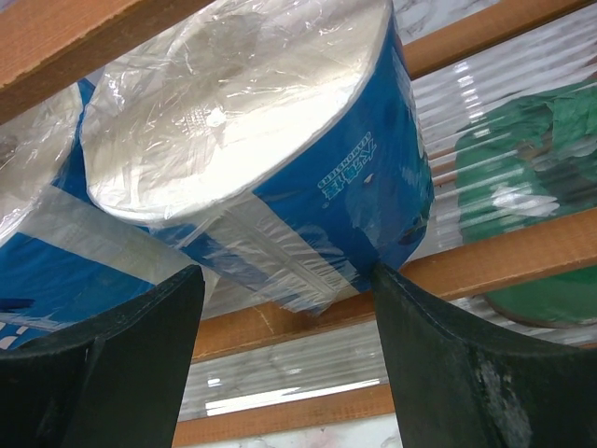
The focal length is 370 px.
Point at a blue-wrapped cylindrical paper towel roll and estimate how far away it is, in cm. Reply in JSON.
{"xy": [252, 137], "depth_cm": 8.7}
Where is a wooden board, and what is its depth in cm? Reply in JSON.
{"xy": [54, 41], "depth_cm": 7.7}
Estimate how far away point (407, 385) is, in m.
0.101
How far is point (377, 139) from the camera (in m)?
0.099
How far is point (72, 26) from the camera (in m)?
0.076
